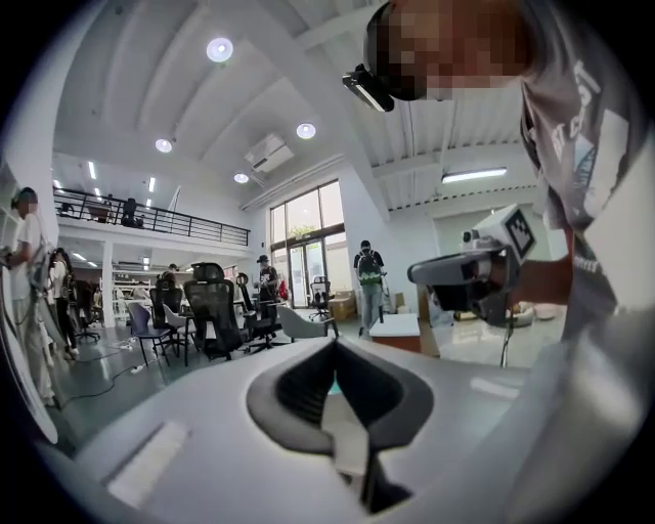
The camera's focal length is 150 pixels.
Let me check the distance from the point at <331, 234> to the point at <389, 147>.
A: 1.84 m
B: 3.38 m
B
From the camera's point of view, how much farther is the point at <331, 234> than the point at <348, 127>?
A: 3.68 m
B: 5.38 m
A
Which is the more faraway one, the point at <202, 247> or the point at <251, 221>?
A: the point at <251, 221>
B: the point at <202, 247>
A
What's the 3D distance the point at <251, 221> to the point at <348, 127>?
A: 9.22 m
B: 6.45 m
B
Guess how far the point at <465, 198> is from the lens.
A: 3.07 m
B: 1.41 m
A
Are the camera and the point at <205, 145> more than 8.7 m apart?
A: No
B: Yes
A
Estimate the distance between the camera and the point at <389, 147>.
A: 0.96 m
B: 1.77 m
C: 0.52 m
B
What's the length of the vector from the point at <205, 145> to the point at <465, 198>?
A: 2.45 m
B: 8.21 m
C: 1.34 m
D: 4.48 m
B
